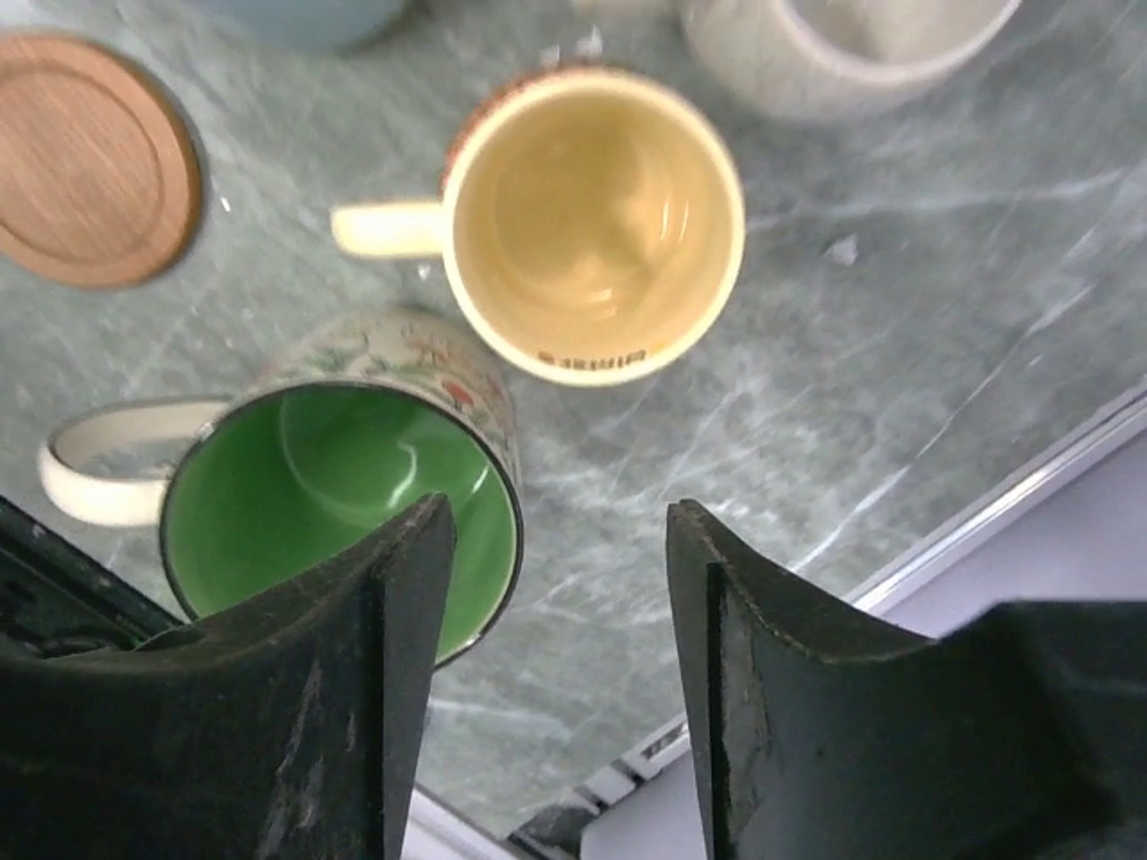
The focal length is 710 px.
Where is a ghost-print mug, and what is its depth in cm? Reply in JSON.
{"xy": [384, 412], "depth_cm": 29.9}
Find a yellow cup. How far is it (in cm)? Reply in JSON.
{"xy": [583, 228], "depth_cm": 27.2}
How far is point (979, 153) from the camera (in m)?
0.28
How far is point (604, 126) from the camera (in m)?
0.25
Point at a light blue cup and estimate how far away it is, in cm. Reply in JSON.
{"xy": [316, 31], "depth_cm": 24.7}
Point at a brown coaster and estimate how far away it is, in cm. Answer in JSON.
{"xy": [97, 153], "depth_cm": 25.8}
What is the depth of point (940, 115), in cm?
27.5
